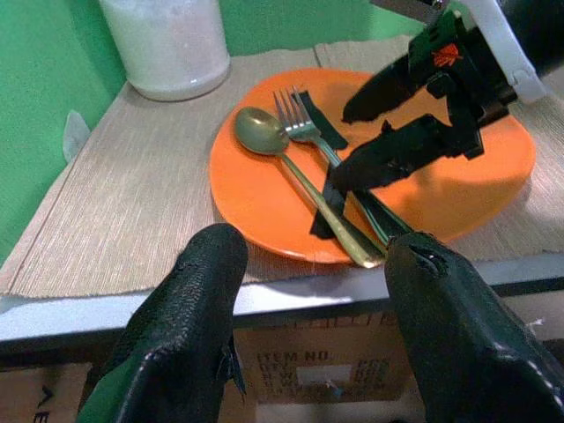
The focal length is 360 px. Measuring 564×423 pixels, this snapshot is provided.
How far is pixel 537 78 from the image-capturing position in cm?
15.7

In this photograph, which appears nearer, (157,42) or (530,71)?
(530,71)

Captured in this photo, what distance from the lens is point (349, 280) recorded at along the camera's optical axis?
0.203m

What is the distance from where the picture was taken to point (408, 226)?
8.10 inches

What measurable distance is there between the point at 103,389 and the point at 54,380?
1.133 feet

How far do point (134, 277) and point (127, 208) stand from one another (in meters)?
0.058

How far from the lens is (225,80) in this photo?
1.220 ft

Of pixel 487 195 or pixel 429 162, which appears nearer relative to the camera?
pixel 429 162

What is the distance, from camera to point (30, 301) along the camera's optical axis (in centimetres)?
20.4

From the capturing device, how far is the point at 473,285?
6.8 cm

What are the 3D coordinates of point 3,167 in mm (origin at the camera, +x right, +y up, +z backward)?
(-181, 28, -228)

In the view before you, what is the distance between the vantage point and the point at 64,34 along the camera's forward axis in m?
0.288

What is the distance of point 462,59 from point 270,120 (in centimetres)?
14.6

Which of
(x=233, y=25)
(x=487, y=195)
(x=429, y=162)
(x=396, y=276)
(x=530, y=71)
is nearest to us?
(x=396, y=276)

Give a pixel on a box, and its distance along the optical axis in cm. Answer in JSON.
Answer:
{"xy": [347, 369], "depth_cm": 63.7}

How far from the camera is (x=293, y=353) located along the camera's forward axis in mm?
571

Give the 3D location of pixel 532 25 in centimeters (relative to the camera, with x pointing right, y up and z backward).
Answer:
(10.2, 7.7, -14.8)
